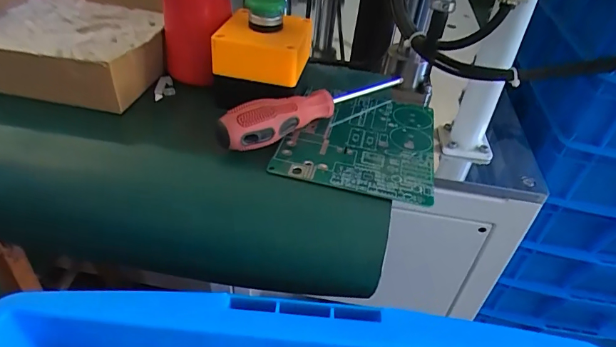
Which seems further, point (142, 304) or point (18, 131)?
point (18, 131)

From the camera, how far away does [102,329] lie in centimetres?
28.8

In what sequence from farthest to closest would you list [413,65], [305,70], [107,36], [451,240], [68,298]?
[413,65] > [451,240] > [107,36] > [305,70] > [68,298]

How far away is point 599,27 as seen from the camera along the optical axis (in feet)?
1.960

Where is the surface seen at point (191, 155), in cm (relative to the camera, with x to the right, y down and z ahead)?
(-9.0, -1.4, 32.6)

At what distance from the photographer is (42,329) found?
29.6cm

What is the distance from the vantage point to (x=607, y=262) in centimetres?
76.0

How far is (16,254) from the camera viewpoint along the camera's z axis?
67.2cm

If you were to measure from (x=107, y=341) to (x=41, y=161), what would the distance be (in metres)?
0.151

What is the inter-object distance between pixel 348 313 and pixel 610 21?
1.832 ft

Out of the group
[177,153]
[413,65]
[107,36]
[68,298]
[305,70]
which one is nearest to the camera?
[68,298]

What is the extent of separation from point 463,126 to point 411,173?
25.0 cm

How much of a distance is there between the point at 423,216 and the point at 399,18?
0.253 meters

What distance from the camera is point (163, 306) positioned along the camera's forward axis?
291 mm

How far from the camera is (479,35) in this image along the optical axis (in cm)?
29.5

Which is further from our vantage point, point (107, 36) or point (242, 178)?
point (107, 36)

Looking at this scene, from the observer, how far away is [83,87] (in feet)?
1.113

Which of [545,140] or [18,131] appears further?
[545,140]

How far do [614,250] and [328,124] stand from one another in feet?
2.193

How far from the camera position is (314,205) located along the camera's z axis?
313 mm

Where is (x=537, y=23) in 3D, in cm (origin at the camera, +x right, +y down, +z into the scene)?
(42.7, -27.8, 78.7)

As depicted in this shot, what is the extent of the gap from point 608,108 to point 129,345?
0.659 m

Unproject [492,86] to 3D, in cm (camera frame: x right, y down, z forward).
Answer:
(21.4, -10.2, 49.1)
